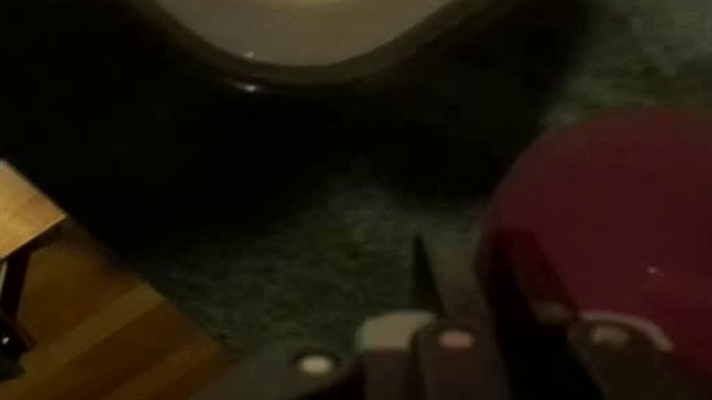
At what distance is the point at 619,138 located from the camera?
0.189 m

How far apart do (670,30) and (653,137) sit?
8.34 inches

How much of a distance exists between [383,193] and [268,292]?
0.237 feet

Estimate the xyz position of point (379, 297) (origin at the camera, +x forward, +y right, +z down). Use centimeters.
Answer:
(45.5, 1.0, 4.5)

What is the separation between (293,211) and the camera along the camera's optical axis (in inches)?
16.59

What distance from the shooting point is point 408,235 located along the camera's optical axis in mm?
435

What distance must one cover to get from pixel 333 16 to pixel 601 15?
101 mm

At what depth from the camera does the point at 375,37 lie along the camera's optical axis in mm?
386

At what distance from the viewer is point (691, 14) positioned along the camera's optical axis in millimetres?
382

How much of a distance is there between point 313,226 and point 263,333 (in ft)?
0.216

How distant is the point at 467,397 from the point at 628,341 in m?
0.028

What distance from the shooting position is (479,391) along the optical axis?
0.118 m

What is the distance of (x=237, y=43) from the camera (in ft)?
1.262

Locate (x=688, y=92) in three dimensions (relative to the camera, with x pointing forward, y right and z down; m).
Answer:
(0.403, 0.131, -0.043)

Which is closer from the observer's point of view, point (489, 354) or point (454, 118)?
point (489, 354)

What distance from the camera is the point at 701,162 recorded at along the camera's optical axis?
19.0 cm

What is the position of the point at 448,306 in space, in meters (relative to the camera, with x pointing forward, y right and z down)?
(0.142, 0.013, 0.015)

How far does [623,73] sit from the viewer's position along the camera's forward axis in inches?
15.55

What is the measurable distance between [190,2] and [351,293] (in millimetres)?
153
